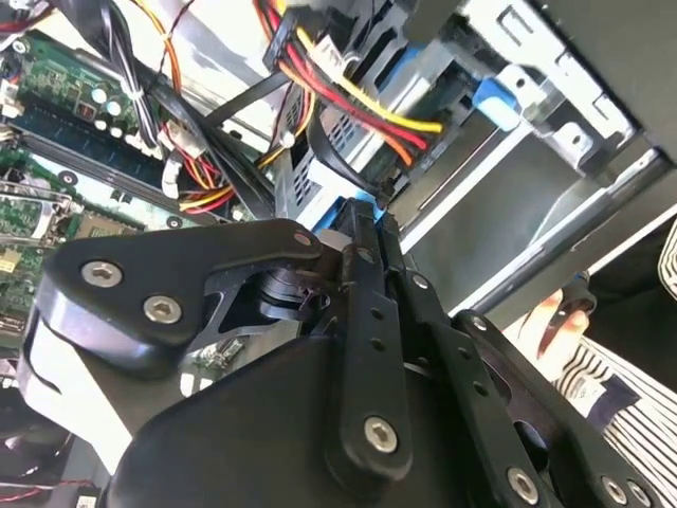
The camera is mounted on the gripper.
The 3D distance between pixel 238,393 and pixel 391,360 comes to 2.9 centimetres.
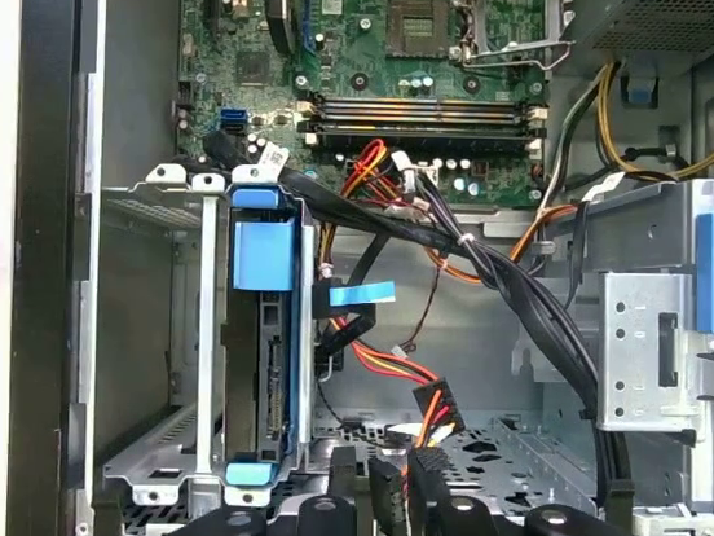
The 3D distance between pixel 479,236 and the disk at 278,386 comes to 20.4 centimetres.
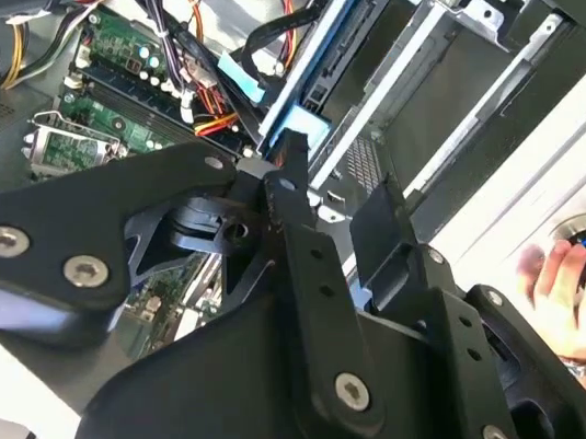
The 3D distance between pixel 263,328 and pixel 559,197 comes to 42.2 centimetres.
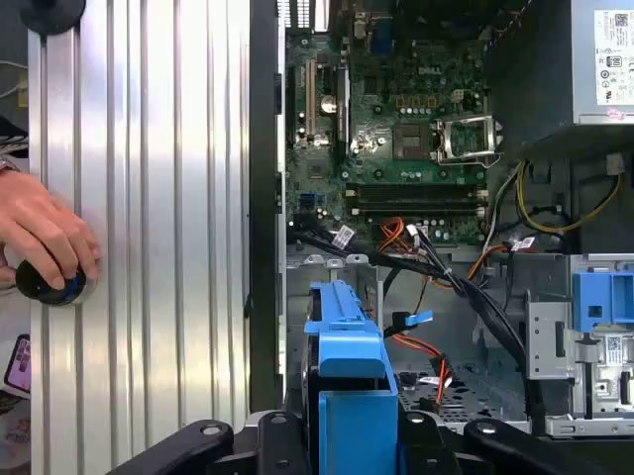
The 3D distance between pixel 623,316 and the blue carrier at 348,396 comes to 30.4 centimetres.
